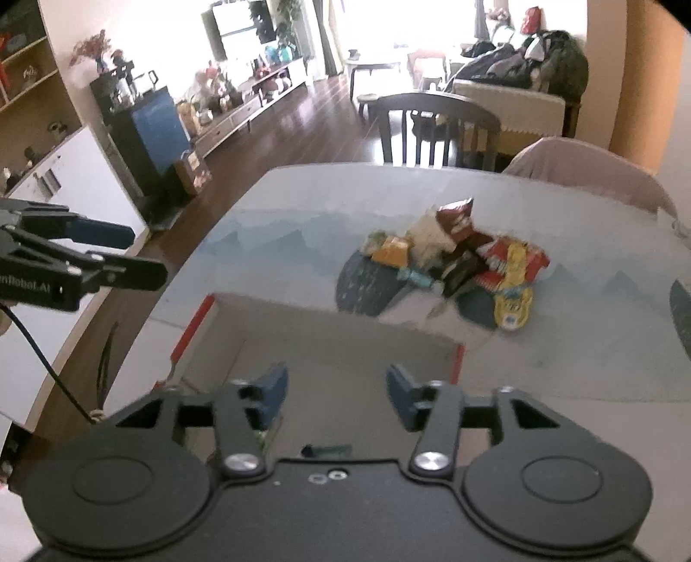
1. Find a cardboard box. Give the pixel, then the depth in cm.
(328,341), 33.8cm
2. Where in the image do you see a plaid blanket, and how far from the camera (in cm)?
There isn't a plaid blanket in this view.
